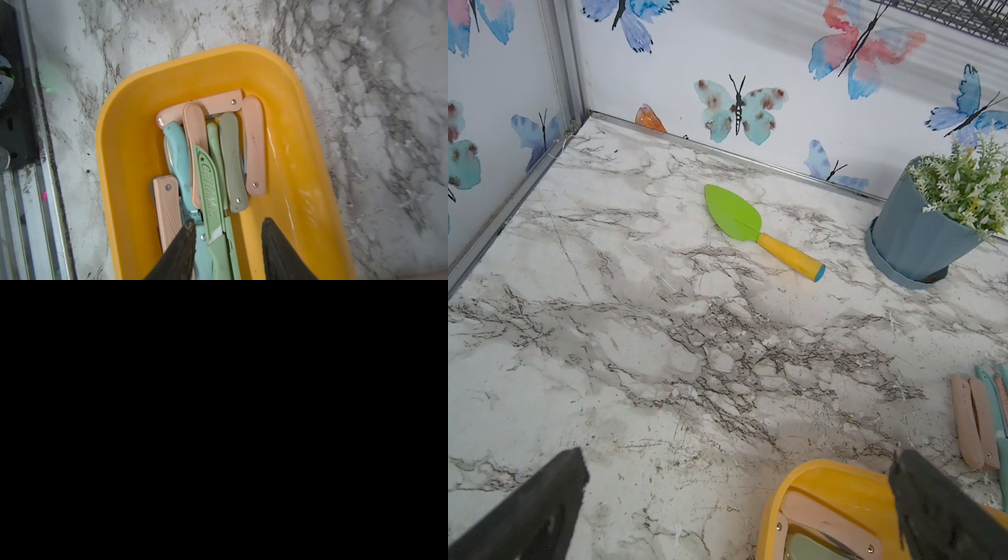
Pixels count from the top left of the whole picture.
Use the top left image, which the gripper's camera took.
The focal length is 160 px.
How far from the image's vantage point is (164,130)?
15.5cm

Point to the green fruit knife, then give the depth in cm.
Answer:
(209,184), 15.1 cm

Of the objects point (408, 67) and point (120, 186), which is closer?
point (120, 186)

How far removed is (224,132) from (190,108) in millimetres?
40

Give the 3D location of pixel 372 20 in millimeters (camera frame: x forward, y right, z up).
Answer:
(181, 171, 128)

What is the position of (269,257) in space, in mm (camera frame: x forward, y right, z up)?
(82, 23, -58)

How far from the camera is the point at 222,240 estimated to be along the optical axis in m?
0.151

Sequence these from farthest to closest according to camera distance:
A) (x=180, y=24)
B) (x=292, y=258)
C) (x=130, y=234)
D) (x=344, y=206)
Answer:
(x=180, y=24) > (x=344, y=206) > (x=130, y=234) > (x=292, y=258)

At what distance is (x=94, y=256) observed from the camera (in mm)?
178

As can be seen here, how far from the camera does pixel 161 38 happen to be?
0.192m

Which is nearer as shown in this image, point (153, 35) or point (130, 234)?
point (130, 234)

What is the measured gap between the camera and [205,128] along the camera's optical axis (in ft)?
0.529

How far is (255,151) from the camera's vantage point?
0.159 m

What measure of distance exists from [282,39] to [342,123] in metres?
0.113

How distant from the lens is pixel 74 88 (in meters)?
0.193

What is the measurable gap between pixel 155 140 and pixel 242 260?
0.497 feet

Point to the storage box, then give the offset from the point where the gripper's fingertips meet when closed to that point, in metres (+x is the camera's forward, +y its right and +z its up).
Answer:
(170, 70), offset (0.027, -0.043, 0.101)

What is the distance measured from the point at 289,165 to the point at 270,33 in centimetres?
14.5

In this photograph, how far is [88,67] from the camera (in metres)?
0.194
